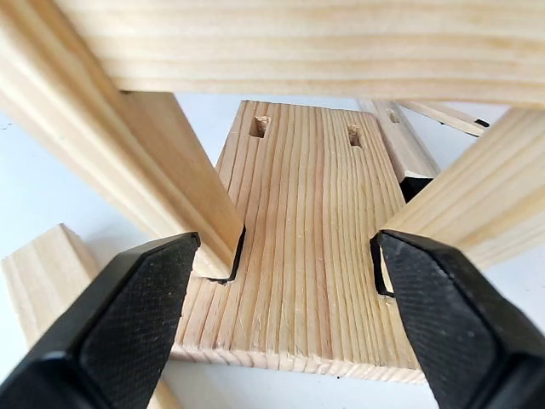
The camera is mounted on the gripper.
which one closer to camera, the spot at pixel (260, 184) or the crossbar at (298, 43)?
The crossbar at (298, 43).
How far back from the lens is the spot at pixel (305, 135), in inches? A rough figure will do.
9 in.
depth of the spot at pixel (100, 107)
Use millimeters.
61 mm.
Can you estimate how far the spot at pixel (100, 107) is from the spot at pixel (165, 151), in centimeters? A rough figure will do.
2 cm.
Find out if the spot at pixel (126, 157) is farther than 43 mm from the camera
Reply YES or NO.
YES.
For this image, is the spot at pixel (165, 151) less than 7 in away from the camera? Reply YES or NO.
YES.
